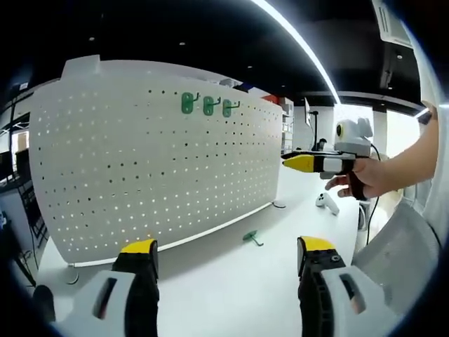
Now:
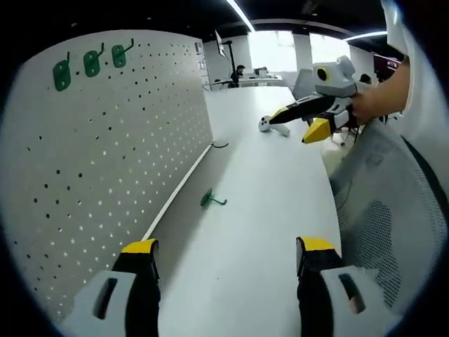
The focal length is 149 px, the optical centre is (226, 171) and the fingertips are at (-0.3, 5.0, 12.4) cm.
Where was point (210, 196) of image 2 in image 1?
[253, 236]
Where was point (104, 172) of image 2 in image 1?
[179, 182]
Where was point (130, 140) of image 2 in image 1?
[207, 171]
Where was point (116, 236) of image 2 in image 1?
[160, 226]
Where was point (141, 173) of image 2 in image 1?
[204, 197]
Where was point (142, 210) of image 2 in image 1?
[190, 223]
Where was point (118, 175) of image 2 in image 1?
[188, 189]
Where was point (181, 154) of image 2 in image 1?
[239, 200]
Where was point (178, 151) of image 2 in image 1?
[238, 197]
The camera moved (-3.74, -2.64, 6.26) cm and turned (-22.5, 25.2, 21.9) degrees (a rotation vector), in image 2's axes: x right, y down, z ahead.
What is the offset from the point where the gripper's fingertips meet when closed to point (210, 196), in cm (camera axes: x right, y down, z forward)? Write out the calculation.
Match in image 1: (253, 236)
Lens distortion: too large to triangulate
Depth ~ 31.0 cm
Right of the camera = (x - centre x) * depth / focal length = (210 - 226) * 31.0 / 149 = -3.3 cm
Down from the camera = (y - centre y) * depth / focal length = (196 - 171) * 31.0 / 149 = 5.2 cm
From the fingertips = (right, down, depth) - fingertips = (-3.3, 5.2, 31.0) - (-0.3, 5.0, 12.4) = (-3.0, 0.2, 18.6) cm
Would the fingertips close on that exact spot? no
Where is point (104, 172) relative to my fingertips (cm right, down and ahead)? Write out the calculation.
Match in image 1: (179, 182)
Lens distortion: too large to triangulate
Depth ~ 16.1 cm
Right of the camera ~ -17.5 cm
Down from the camera ~ 0.1 cm
From the fingertips = (right, down, depth) - fingertips = (-17.5, 0.1, 16.1) - (-0.3, 5.0, 12.4) = (-17.2, -4.9, 3.7) cm
Would the fingertips close on that exact spot? no
